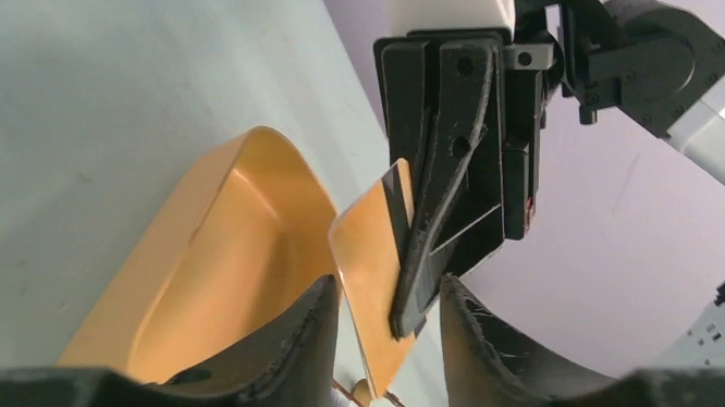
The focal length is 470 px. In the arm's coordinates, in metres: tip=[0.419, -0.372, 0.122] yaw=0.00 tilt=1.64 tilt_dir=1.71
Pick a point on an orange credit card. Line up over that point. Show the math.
Orange credit card: pixel (369, 232)
Where the gripper would land: (140, 368)
Gap right in the picture ≈ -0.002 m
Gap up in the picture ≈ 0.026 m
Picture right, in the arm's axes = (cos(yaw), sin(yaw)) = (cos(0.00), sin(0.00)) = (1.000, 0.000)
Picture up, in the arm's axes = (-sin(yaw), cos(yaw)) = (0.000, 1.000)
Move = gap right × picture right + gap up × picture up = -0.002 × (1.000, 0.000) + 0.026 × (0.000, 1.000) = (-0.002, 0.026) m
Target = tip + move = (0.419, -0.372) + (-0.002, 0.026) = (0.417, -0.346) m
Distance to move = √((-0.002)² + 0.026²) = 0.026 m
Lined up before the move (within 0.02 m)? 0.026 ≥ 0.02, so no
